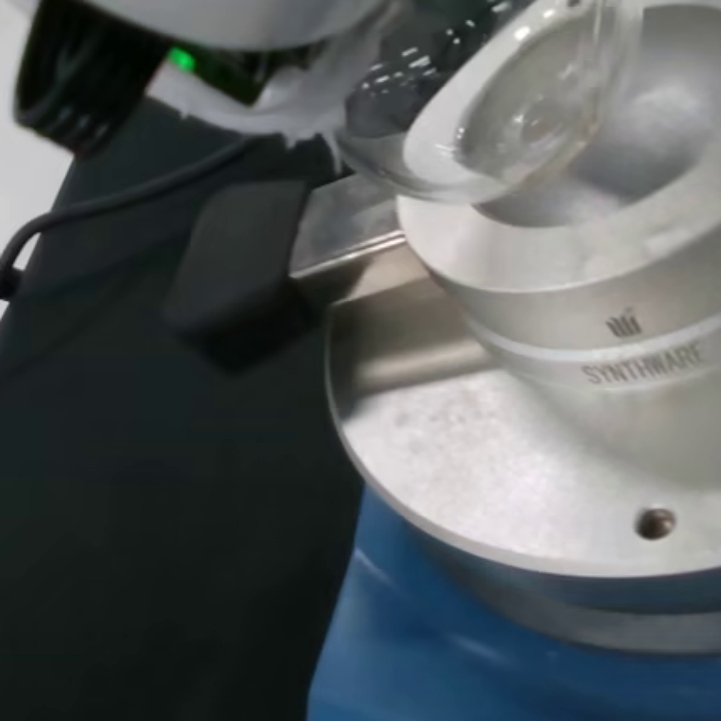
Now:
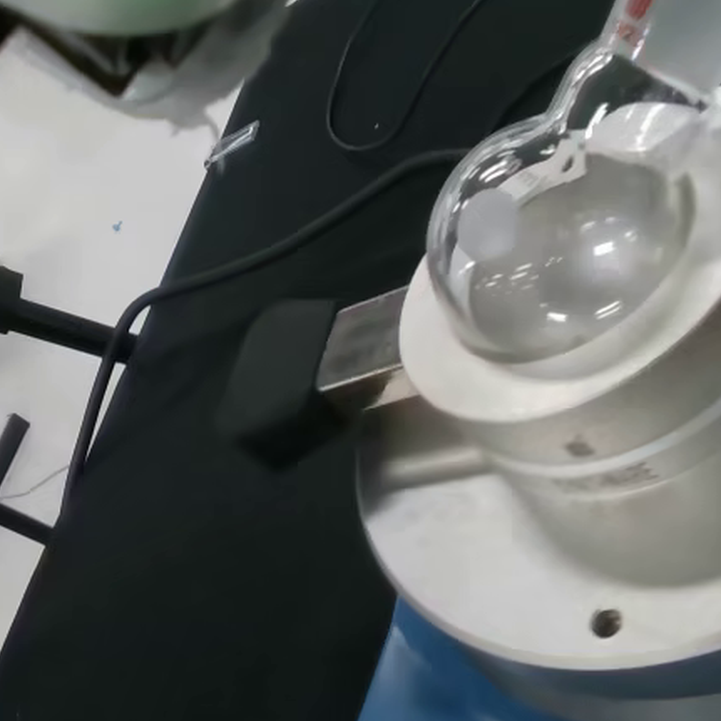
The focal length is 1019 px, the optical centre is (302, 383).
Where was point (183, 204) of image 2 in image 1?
[52, 162]
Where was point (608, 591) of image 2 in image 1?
[652, 489]
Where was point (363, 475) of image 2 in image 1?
[335, 379]
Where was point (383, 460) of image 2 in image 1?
[358, 363]
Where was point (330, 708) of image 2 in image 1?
[257, 655]
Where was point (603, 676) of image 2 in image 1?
[649, 584]
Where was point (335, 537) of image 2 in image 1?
[259, 475]
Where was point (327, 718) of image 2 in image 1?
[254, 666]
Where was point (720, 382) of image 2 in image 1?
out of view
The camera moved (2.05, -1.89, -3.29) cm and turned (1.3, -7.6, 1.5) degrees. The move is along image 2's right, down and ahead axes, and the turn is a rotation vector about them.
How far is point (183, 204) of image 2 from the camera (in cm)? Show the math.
Same point in image 1: (52, 162)
Lens distortion: small
Without the rotation = (52, 162) rotated by (-1.3, 7.6, -1.5) degrees = (187, 196)
Parallax in y = 196 - 204 = -8 px, too small to triangulate
Depth by eye ~ 287.2 cm
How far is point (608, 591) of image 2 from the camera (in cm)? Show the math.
Same point in image 1: (652, 489)
Lens distortion: small
Without the rotation = (652, 489) rotated by (-1.3, 7.6, -1.5) degrees = (816, 508)
Parallax in x = 816 - 608 = 208 px
Pixels from centre = 816 - 302 = 514 px
Depth = (focal length * move right - pixels from centre * move ahead) / parallax = (1019 * 2.05 - 514 * (-3.29)) / 208 = (2088.95 - (-1691.06)) / 208 = 3780.01 / 208 = 18.2 cm
